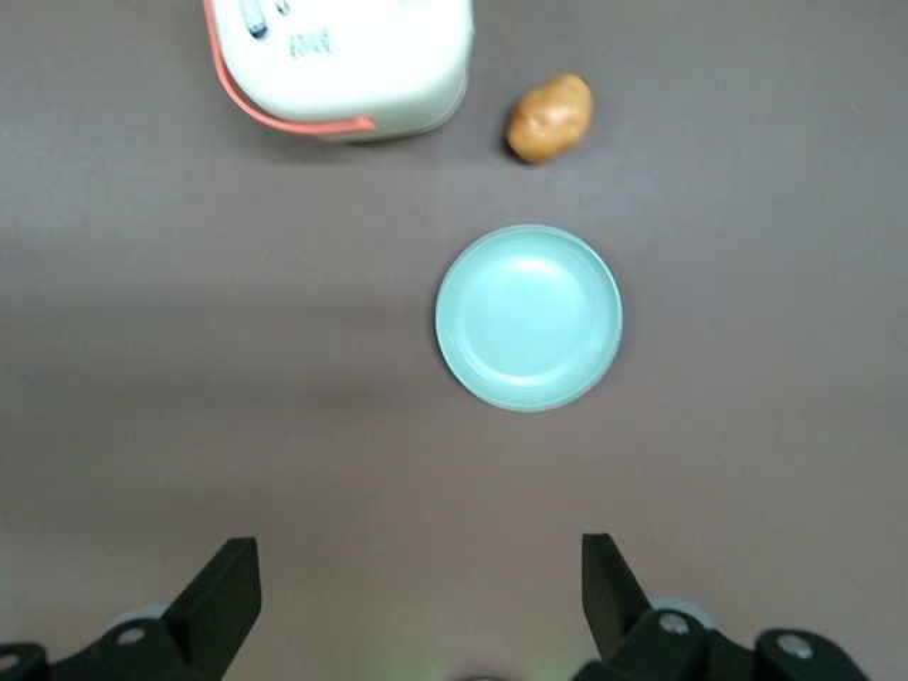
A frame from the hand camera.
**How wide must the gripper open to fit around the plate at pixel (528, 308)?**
Approximately 8.0 inches.

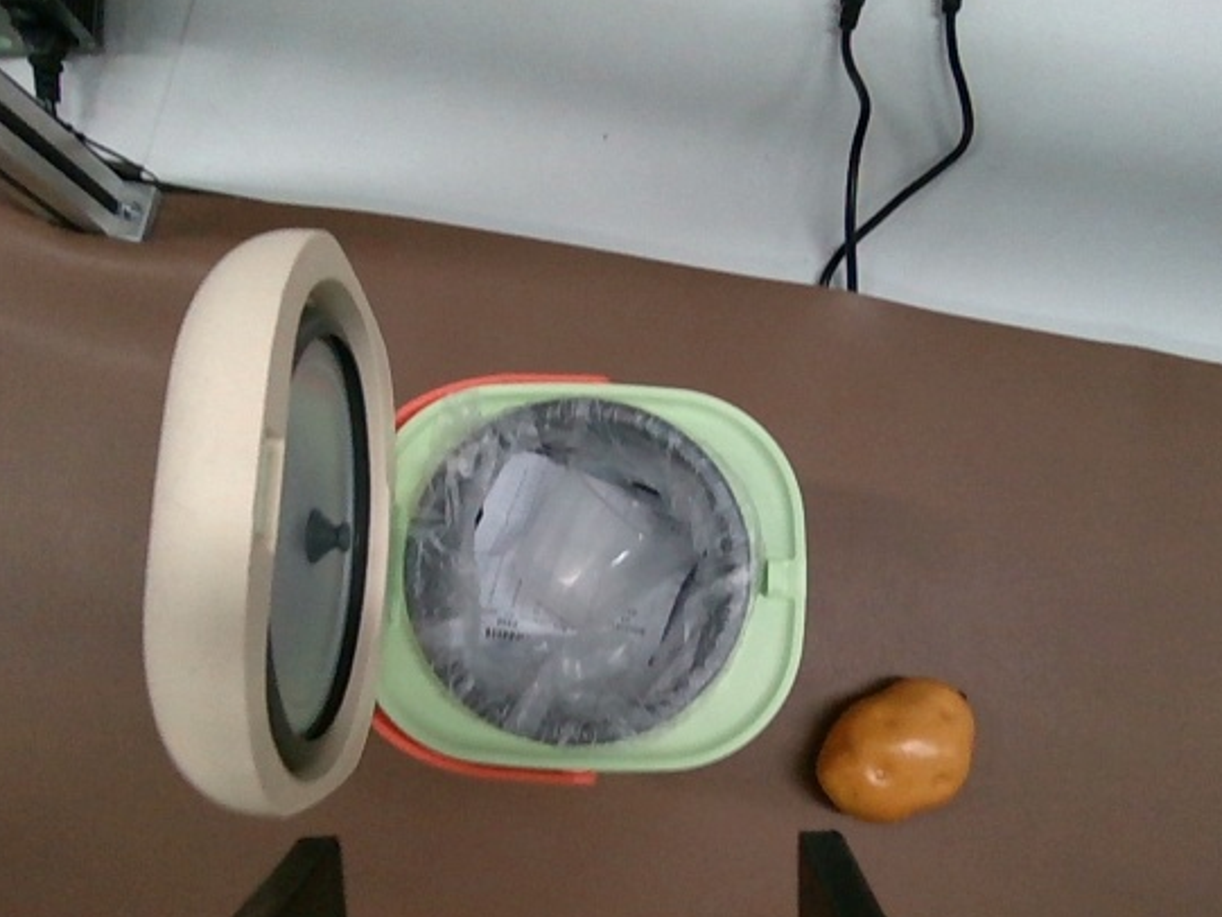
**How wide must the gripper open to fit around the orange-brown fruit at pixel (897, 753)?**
Approximately 3.5 inches.

